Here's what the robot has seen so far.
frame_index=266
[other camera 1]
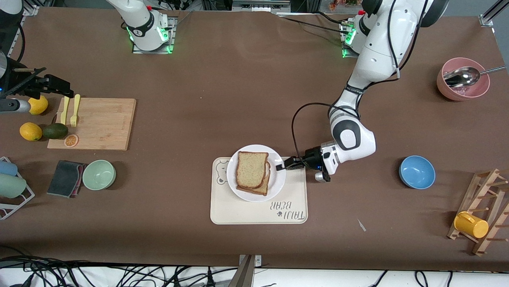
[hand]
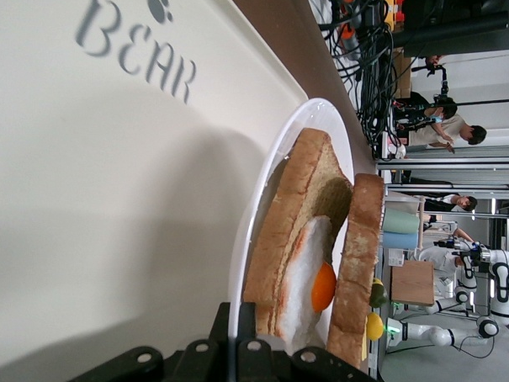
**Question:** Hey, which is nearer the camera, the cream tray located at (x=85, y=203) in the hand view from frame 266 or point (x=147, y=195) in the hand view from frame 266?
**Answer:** The cream tray located at (x=85, y=203) in the hand view from frame 266

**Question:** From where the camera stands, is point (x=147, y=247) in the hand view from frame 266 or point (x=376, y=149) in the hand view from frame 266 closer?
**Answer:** Point (x=147, y=247) in the hand view from frame 266

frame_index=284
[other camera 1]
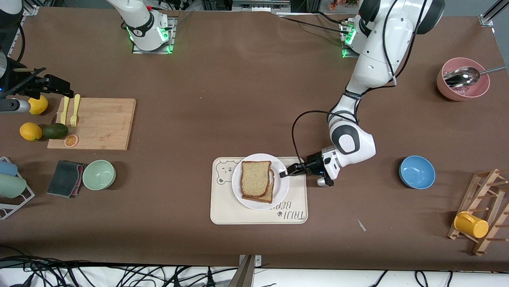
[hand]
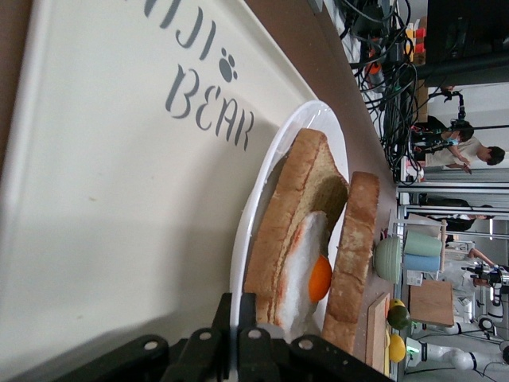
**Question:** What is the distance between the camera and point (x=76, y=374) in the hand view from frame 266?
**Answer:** 137 millimetres

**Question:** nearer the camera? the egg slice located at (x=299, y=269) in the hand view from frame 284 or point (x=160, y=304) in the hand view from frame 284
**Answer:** Point (x=160, y=304) in the hand view from frame 284

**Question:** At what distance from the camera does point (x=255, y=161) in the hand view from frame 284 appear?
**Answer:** 220 millimetres

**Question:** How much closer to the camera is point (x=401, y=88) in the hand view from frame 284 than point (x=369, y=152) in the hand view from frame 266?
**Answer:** 367 millimetres

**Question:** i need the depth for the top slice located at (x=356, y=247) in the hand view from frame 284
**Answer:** 175 millimetres

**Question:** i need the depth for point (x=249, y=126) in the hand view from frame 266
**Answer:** 278 millimetres

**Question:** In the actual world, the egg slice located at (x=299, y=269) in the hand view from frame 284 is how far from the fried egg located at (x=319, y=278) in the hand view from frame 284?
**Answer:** 18 millimetres

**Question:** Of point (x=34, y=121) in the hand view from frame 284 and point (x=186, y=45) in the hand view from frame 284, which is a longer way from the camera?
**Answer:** Point (x=186, y=45) in the hand view from frame 284

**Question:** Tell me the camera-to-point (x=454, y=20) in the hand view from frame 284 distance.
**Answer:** 794 millimetres

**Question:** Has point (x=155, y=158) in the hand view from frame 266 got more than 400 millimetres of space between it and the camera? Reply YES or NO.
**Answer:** NO

